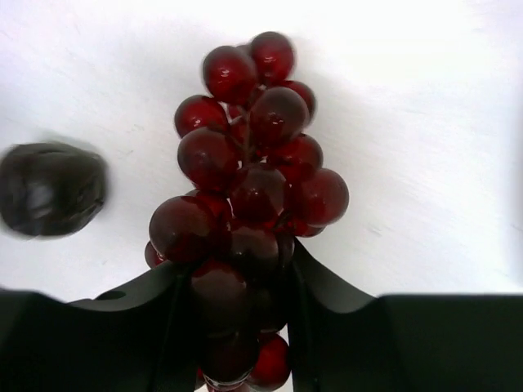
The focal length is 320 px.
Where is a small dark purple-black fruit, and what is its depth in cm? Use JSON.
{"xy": [51, 188], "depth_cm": 19.0}
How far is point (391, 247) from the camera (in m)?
0.231
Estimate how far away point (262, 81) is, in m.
0.140
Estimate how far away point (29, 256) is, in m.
0.286
